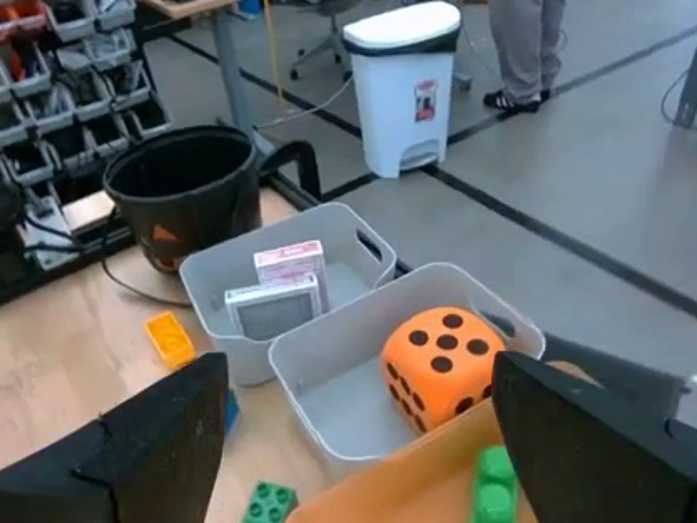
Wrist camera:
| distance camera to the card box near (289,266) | 52 centimetres. |
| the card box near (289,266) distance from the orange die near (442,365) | 18 centimetres. |
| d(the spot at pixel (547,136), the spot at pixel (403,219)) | 92 centimetres. |
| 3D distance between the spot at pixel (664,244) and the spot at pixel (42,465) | 216 centimetres. |
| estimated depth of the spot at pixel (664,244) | 191 centimetres. |
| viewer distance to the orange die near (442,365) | 42 centimetres. |
